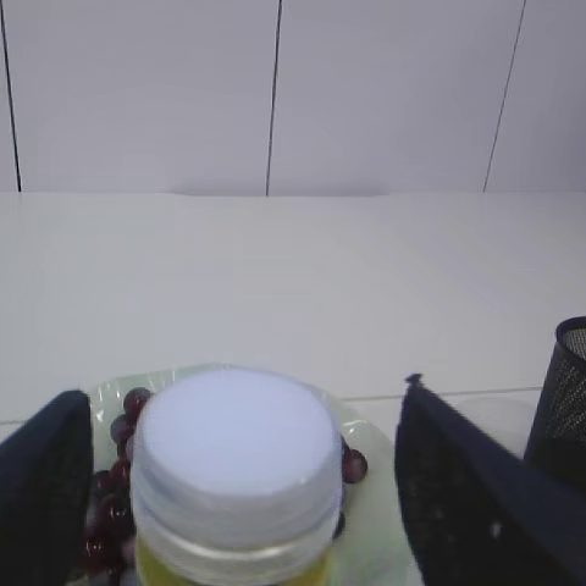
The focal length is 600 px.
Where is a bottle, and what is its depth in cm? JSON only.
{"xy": [237, 475], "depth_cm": 10.3}
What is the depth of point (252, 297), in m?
0.64
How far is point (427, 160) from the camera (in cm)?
101.3
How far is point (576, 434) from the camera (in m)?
0.35
